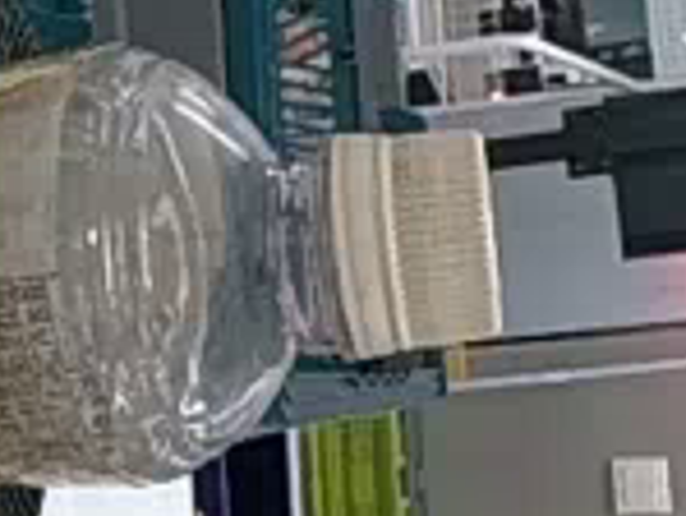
Please tell me the depth of the surface at (412,472) as seen from the camera.
Answer:
2.14 m
Please tell me the depth of the surface at (398,490) as seen from the camera.
Answer:
2.04 m
Please tell me the depth of the surface at (471,389) as seen from the camera.
Answer:
2.34 m
Please tell me the depth of the surface at (264,513) as seen from the camera.
Answer:
2.16 m
Please tell me the depth of the surface at (467,444) as seen from the camera.
Answer:
2.34 m
